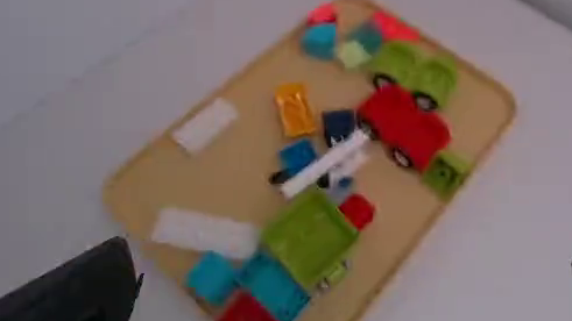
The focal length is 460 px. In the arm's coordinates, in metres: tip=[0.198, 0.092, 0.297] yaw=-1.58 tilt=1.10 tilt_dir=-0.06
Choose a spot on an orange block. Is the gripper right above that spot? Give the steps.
Orange block: pixel (294, 111)
Spot straight below the gripper: below the image
Offset right in the image ≈ -0.039 m
Offset up in the image ≈ 0.243 m
Image right, in the arm's axes = (cos(yaw), sin(yaw)) = (cos(-1.58), sin(-1.58)) = (-0.009, -1.000)
Image up, in the arm's axes = (-sin(yaw), cos(yaw)) = (1.000, -0.009)
Move = offset right × image right + offset up × image up = -0.039 × (-0.009, -1.000) + 0.243 × (1.000, -0.009) = (0.243, 0.037) m
Target = tip + move = (0.198, 0.092) + (0.243, 0.037) = (0.441, 0.129) m
Distance to move = √(0.243² + 0.037²) = 0.246 m
Lined up (within 0.02 m)? 0.246 ≥ 0.02, so no
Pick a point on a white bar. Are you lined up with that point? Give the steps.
White bar: pixel (325, 165)
Spot straight below the gripper: below the image
Offset right in the image ≈ -0.005 m
Offset up in the image ≈ 0.172 m
Image right, in the arm's axes = (cos(yaw), sin(yaw)) = (cos(-1.58), sin(-1.58)) = (-0.009, -1.000)
Image up, in the arm's axes = (-sin(yaw), cos(yaw)) = (1.000, -0.009)
Move = offset right × image right + offset up × image up = -0.005 × (-0.009, -1.000) + 0.172 × (1.000, -0.009) = (0.172, 0.003) m
Target = tip + move = (0.198, 0.092) + (0.172, 0.003) = (0.370, 0.095) m
Distance to move = √(0.172² + 0.003²) = 0.172 m
Lined up (within 0.02 m)? 0.172 ≥ 0.02, so no
